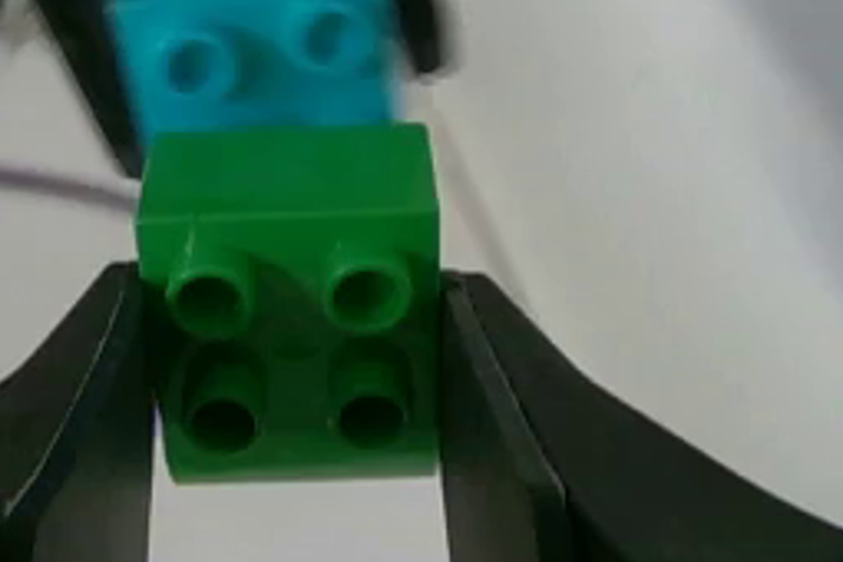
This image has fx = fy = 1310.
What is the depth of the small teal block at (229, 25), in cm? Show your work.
Real size ≈ 3.2 cm
Edges: (118, 34), (392, 14)
Apparent size = √((392 − 118)² + (34 − 14)²) = 275 px
Depth = focal length × real size / apparent size = 1310 × 3.2 / 275 = 15.2 cm
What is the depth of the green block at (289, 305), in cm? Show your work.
Real size ≈ 3.8 cm
Edges: (284, 129), (295, 476)
Apparent size = √((295 − 284)² + (476 − 129)²) = 347 px
Depth = focal length × real size / apparent size = 1310 × 3.8 / 347 = 14.3 cm
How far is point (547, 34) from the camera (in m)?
0.455
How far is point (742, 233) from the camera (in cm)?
37.0
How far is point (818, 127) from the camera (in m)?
0.354
